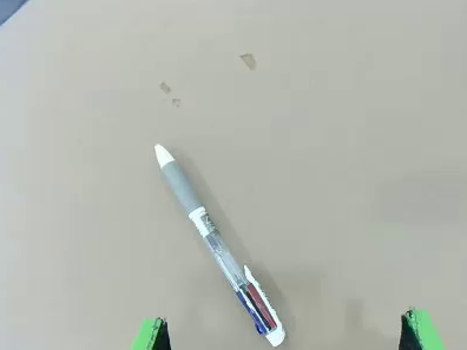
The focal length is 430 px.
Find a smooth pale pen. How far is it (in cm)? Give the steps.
Position in the image: (245, 288)
Opposite edges: (159, 145), (280, 344)
Size in pixels = √((280 - 159)² + (344 - 145)²) = 233 px
Physical size ≈ 13.9 cm
Depth = focal length × physical size / size in pixels = 430 × 13.9 / 233 = 25.7 cm
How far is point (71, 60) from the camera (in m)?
0.285
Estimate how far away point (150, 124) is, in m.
0.268
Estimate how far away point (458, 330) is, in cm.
22.6
